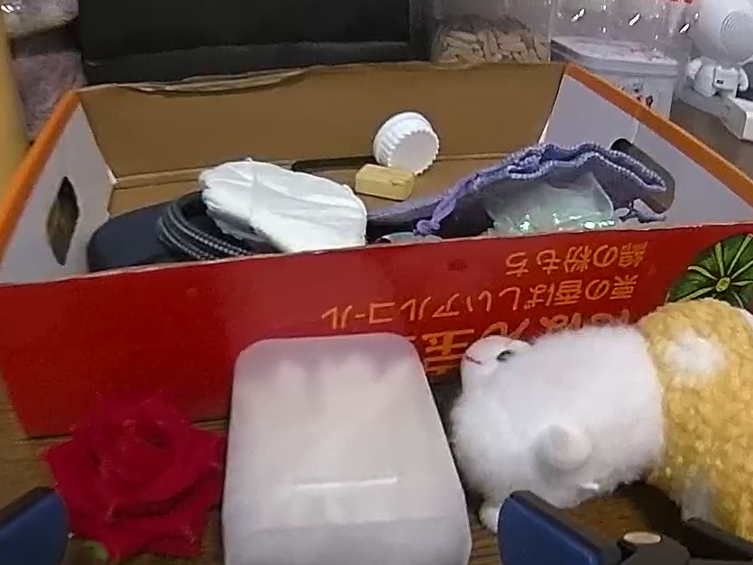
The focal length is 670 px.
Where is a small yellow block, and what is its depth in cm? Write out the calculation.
Position in the image: (385, 181)
Edges: (354, 177), (414, 189)
Apparent size = √((414 − 354)² + (189 − 177)²) = 61 px
Actual size ≈ 3.6 cm
Distance = focal length × actual size ÷ apparent size = 670 × 3.6 ÷ 61 = 39.5 cm
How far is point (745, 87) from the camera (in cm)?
55.4
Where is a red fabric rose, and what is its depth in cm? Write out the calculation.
Position in the image: (135, 477)
Edges: (133, 401), (135, 556)
Apparent size = √((135 − 133)² + (556 − 401)²) = 155 px
Actual size ≈ 4.8 cm
Distance = focal length × actual size ÷ apparent size = 670 × 4.8 ÷ 155 = 20.7 cm
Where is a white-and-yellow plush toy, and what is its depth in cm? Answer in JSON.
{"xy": [645, 427], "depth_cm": 18.1}
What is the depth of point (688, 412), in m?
0.174
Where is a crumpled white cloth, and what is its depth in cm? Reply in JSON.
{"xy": [284, 206], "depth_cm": 27.9}
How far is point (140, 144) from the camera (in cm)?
40.4
